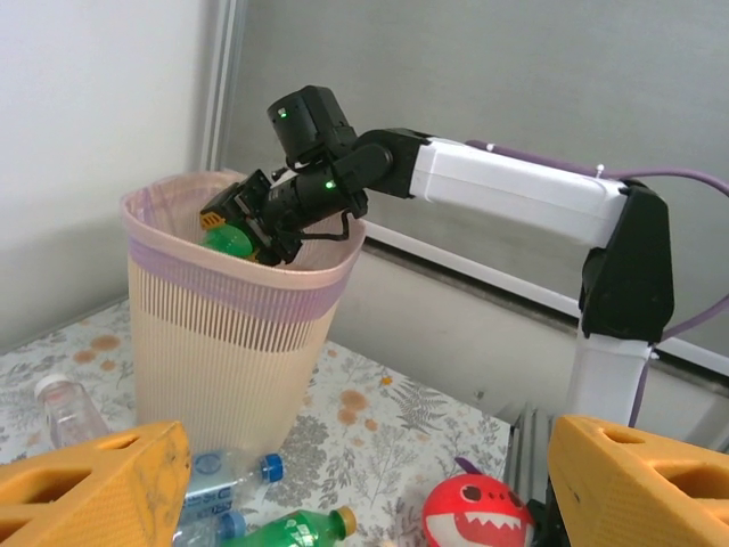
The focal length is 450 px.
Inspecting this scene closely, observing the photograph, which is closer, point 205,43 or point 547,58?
point 547,58

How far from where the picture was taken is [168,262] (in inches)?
16.96

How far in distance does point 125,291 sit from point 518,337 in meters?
0.777

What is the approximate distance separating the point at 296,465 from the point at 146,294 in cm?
29.7

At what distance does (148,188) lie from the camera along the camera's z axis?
1.654 feet

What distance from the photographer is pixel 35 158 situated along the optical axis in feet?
2.032

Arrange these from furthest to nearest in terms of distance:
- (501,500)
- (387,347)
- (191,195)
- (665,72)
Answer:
1. (387,347)
2. (665,72)
3. (191,195)
4. (501,500)

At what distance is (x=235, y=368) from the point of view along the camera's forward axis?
47.8 cm

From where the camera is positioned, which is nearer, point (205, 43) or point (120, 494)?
point (120, 494)

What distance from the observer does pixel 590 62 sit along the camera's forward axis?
2.174 feet

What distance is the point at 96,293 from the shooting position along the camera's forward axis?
2.667 ft

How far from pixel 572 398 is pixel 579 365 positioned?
3.8cm

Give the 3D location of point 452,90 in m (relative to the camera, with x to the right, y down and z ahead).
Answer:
(0.156, -0.306, 0.748)

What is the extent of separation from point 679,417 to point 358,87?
828 mm

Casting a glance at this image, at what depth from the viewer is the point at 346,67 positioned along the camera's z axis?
2.620 feet

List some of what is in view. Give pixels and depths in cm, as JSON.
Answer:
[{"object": "red toy shark", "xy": [476, 513], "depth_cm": 48.4}]

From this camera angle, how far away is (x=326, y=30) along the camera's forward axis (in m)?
0.790

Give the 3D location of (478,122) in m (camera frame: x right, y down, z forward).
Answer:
(0.200, -0.253, 0.750)
